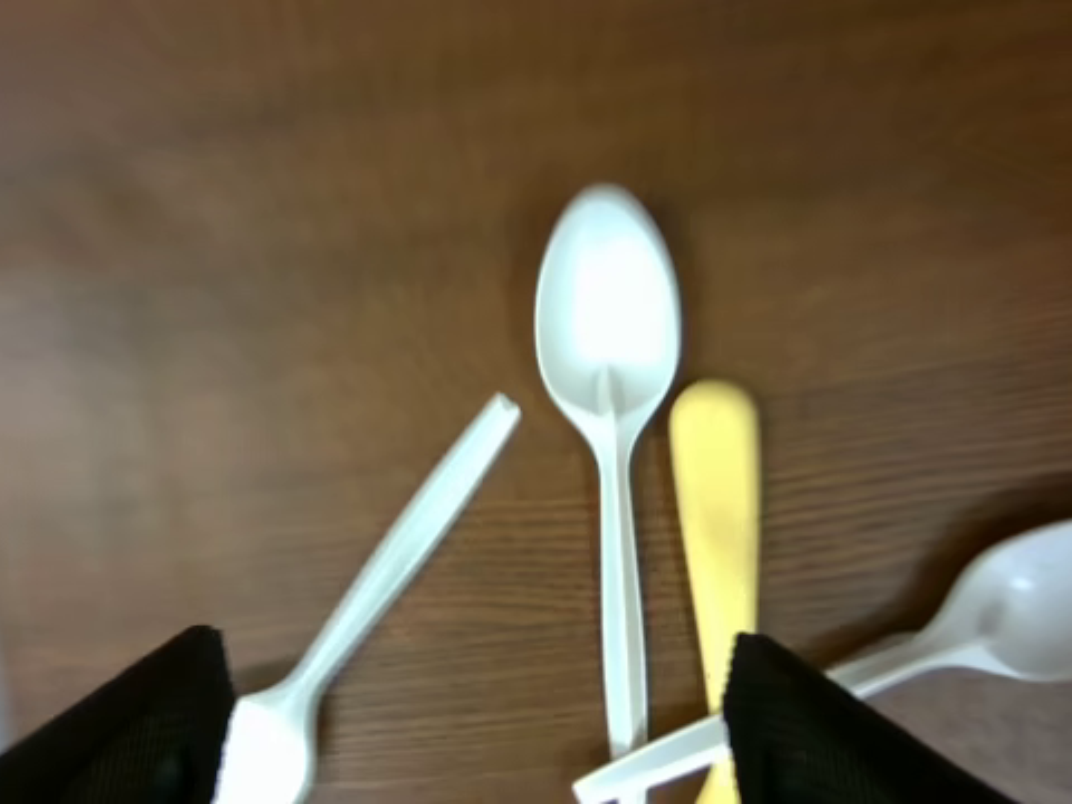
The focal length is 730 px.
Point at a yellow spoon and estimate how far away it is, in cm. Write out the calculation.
Location: (713, 412)
Endpoints: (685, 546), (758, 541)
Size in pixels = √((758 - 685)² + (546 - 541)²) = 73 px
Real size ≈ 2.0 cm
Distance from the camera = focal length × real size / size in pixels = 730 × 2.0 / 73 = 20.0 cm
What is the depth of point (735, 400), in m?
0.19
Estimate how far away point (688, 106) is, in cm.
19.6
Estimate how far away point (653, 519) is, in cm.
20.1
